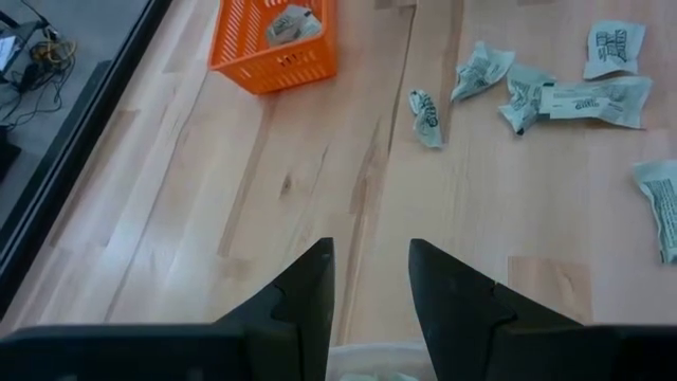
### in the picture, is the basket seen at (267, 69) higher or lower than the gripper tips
The basket seen at (267, 69) is higher in the picture.

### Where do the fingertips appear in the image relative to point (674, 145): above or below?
The fingertips appear below point (674, 145) in the image.

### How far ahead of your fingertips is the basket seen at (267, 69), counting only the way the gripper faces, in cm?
22.5 centimetres.

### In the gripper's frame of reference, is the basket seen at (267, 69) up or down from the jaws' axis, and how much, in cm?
You'd move 5.6 centimetres up.

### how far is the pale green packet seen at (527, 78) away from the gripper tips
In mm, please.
That's about 218 millimetres.

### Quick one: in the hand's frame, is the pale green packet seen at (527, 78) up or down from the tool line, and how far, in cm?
It's 4.9 centimetres up in the gripper's frame.

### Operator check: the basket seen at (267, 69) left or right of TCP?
Confirmed: left.

